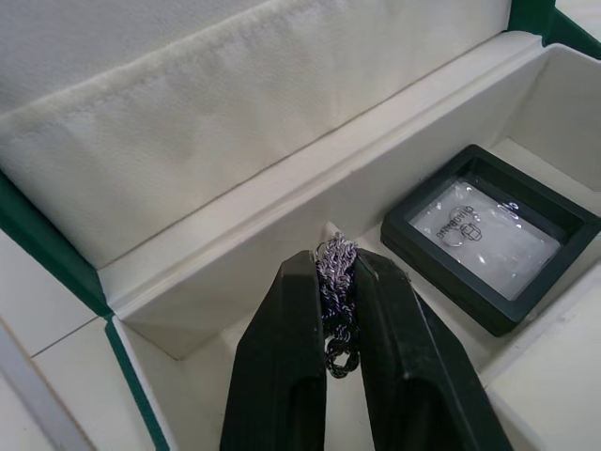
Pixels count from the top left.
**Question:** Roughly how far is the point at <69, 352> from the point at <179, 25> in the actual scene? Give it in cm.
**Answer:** 15.7cm

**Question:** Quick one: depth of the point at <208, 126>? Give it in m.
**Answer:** 0.118m

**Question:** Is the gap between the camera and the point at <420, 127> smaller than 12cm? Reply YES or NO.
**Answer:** NO

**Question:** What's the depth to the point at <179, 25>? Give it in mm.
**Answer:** 101mm

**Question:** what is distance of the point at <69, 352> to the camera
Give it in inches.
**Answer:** 6.8in

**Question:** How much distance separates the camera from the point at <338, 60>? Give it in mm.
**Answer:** 132mm

